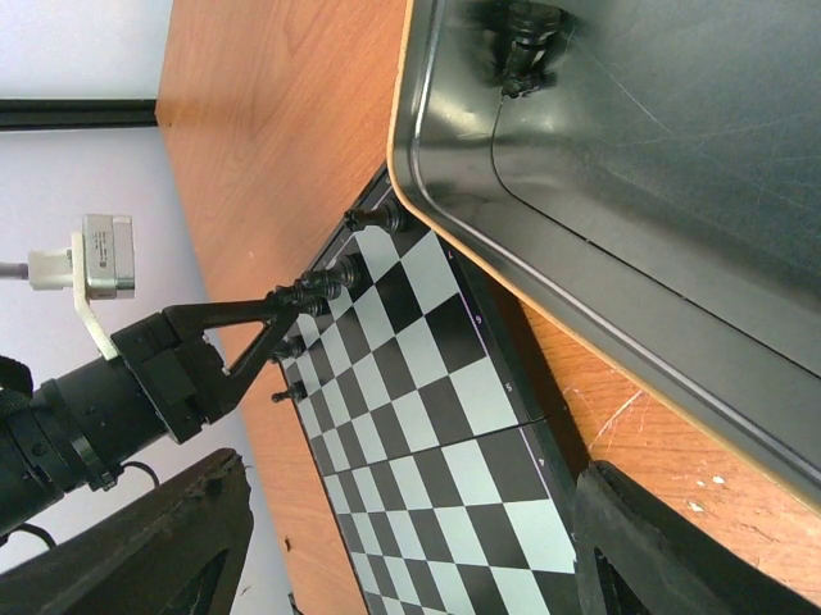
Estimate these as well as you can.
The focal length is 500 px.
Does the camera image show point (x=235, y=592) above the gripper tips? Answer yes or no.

No

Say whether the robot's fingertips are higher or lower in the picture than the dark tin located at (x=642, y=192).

Lower

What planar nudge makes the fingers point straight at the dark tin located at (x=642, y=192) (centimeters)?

7.2 right, 3.1 up

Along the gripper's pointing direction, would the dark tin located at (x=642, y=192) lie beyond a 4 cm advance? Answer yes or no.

Yes

